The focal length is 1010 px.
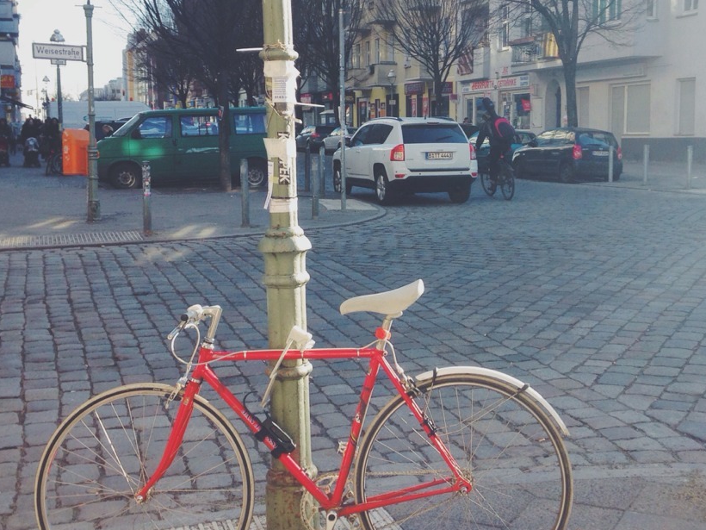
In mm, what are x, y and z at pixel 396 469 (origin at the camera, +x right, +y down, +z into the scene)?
(153, 713, 3539)

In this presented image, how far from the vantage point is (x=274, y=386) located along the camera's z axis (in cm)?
328

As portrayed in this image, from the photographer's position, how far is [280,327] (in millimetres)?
3305

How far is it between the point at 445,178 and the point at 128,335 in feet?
37.0

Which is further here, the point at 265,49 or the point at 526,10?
the point at 526,10

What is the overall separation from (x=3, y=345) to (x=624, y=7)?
29937mm

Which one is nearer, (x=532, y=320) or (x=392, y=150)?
(x=532, y=320)

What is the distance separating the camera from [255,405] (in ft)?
16.2

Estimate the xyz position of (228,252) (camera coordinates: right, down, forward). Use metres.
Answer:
(-1.45, -0.14, 11.75)

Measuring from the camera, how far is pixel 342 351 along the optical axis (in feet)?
10.5

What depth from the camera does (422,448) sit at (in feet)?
11.5

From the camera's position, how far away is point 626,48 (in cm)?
3375

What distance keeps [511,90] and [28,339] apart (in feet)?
131

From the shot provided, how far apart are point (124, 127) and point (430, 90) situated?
32.3 m

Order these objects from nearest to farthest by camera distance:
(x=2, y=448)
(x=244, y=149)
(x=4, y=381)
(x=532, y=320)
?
1. (x=2, y=448)
2. (x=4, y=381)
3. (x=532, y=320)
4. (x=244, y=149)

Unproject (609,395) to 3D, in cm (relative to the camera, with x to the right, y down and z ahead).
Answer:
(146, 74, 570)

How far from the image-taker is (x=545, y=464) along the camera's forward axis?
3372mm

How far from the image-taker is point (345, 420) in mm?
5293

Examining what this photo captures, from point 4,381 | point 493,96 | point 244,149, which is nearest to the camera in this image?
point 4,381

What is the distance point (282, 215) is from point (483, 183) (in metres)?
17.0

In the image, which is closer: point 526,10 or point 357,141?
point 357,141

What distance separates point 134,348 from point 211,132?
1601 cm

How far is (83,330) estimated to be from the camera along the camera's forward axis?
302 inches
